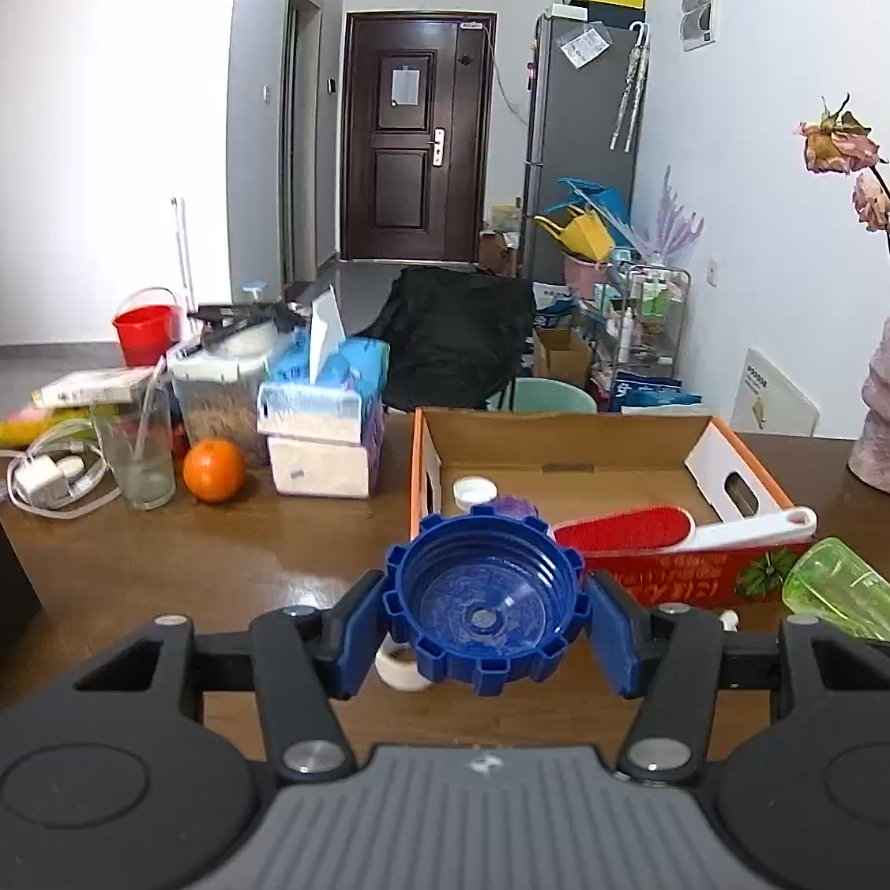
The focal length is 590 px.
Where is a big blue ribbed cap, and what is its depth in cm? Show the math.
Position in the image: (482, 596)
Opposite edges: (391, 625), (585, 576)
Size in the image = sqrt((585 - 391)^2 + (625 - 576)^2) = 200 px
Actual size: about 4.8 cm
Distance = focal length * actual size / size in the image = 590 * 4.8 / 200 = 14.2 cm
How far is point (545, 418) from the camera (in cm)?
60.9
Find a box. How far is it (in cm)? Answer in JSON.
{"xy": [572, 451], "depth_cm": 63.1}
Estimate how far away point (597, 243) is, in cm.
257.6
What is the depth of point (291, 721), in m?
0.066
